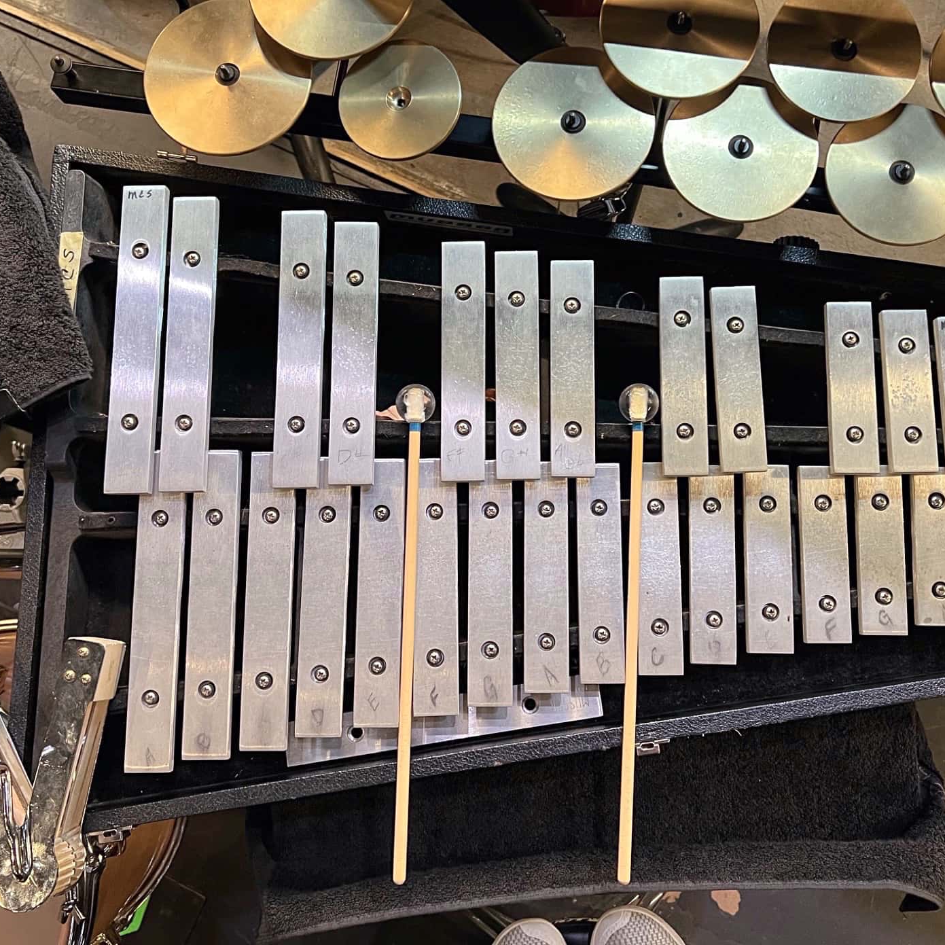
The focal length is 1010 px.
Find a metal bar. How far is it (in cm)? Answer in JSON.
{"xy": [138, 340], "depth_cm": 67.5}
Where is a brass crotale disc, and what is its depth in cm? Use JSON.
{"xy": [223, 80], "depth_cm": 68.8}
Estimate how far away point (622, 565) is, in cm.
69.6
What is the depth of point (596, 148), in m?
0.681
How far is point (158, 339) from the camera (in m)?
0.679
